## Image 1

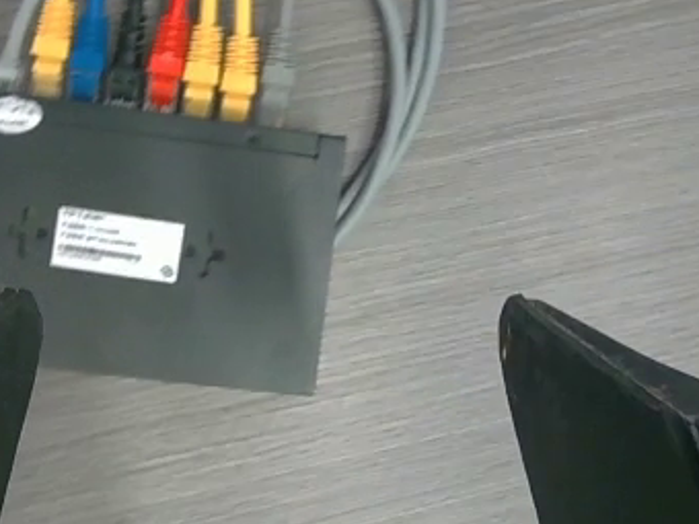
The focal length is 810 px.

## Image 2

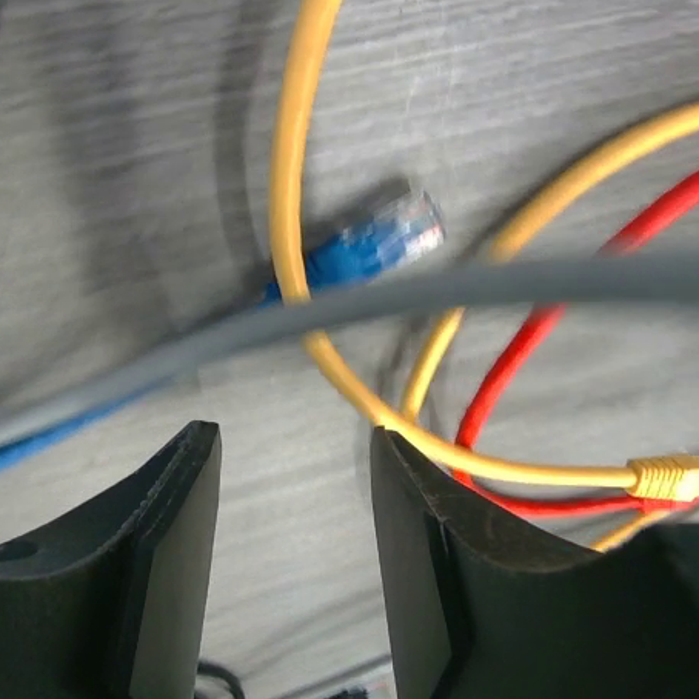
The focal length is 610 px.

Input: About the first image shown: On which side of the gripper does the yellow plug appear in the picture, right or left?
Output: left
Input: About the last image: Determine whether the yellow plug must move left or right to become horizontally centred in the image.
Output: left
